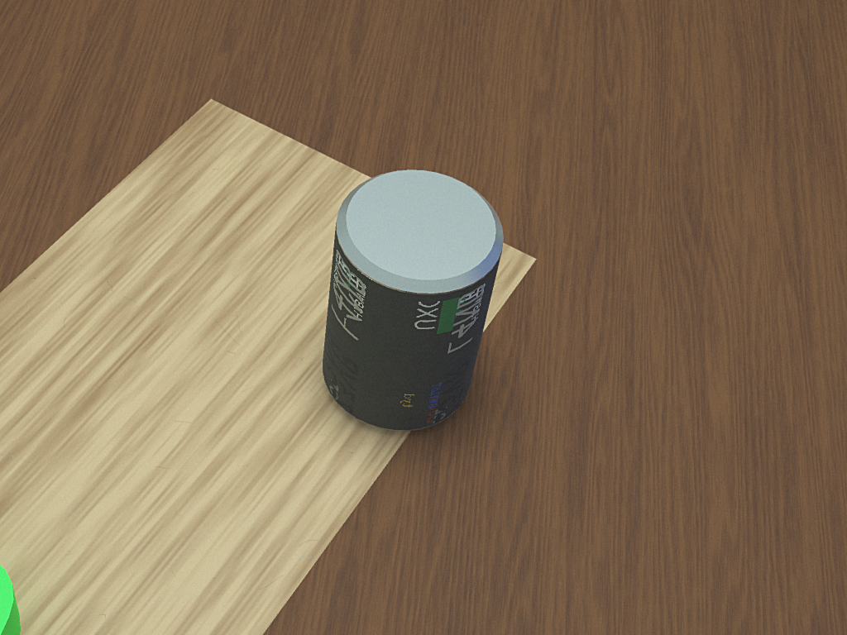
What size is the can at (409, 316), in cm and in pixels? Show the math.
Physical size ≈ 12.5 cm
Opposite edges: (397, 430), (426, 171)
Size in pixels = √((426 - 397)² + (430 - 171)²) = 261 px
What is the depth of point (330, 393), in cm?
66.6
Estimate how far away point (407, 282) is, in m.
0.580
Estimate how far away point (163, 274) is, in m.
0.709
